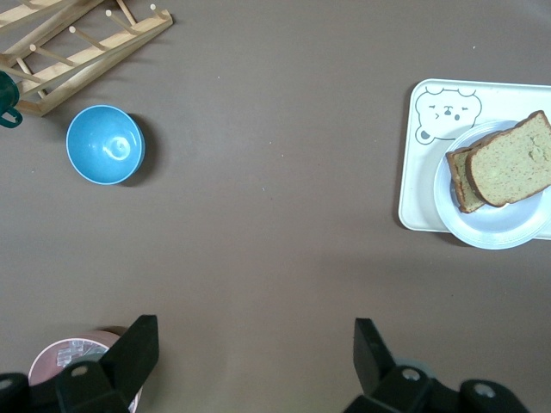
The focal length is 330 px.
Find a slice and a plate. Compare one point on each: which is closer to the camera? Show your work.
Slice: pixel (515, 160), depth ≈ 51.5 cm
Plate: pixel (495, 225), depth ≈ 60.0 cm
Compare the depths: 51.5 < 60.0
Closer: slice
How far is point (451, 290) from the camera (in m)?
0.622
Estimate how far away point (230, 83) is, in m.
0.597
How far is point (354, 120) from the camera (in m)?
0.596
